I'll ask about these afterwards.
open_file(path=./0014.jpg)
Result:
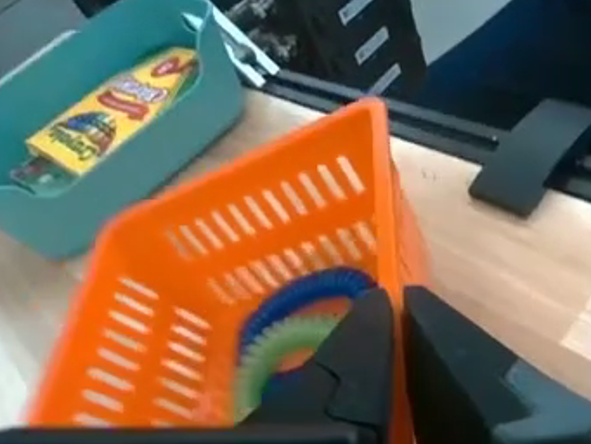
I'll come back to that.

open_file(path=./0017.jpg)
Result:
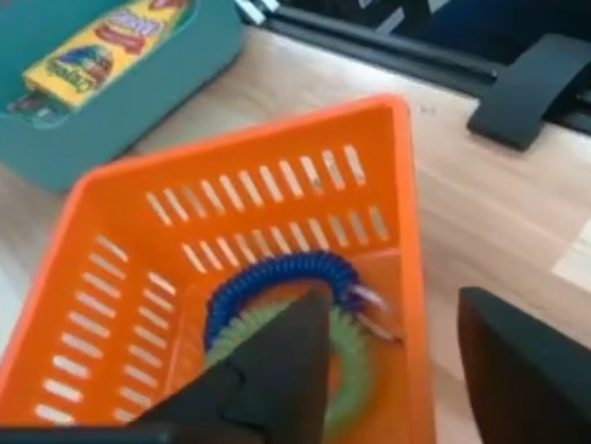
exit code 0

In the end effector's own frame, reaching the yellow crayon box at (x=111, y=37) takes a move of 13.8 cm to the left, 4.1 cm up and 21.7 cm forward.
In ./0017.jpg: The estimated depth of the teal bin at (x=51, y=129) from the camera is 25.5 cm.
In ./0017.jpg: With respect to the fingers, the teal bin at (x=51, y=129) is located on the left.
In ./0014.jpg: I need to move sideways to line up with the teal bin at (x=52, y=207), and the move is 14.8 cm to the left.
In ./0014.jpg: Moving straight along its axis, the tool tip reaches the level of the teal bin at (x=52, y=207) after 14.7 cm.
